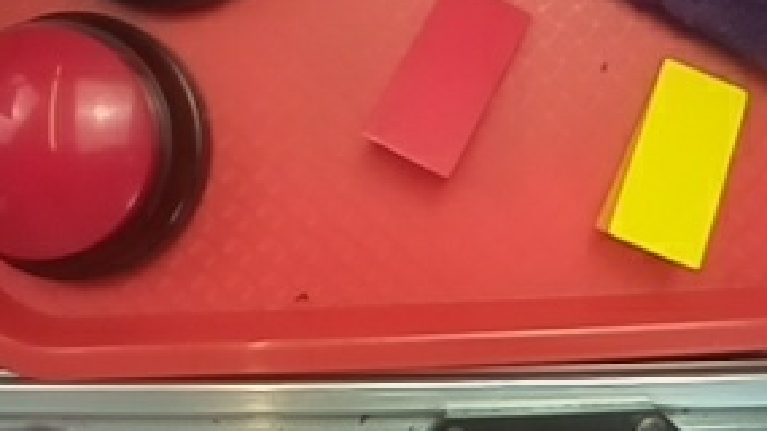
Panning which way, right or left, would be sensible if you want the yellow block at [676, 160] centred in the shot? Answer: right
With a barrier placed midway between the red button at [52, 138] and the yellow block at [676, 160], which side of it in the image, right or left, would the arm reach to grab the red button at [52, 138]? Answer: left
If the camera turned toward the red button at [52, 138] and badly overshot, from which edge of the view would the red button at [52, 138] leave, left or right? Answer: right
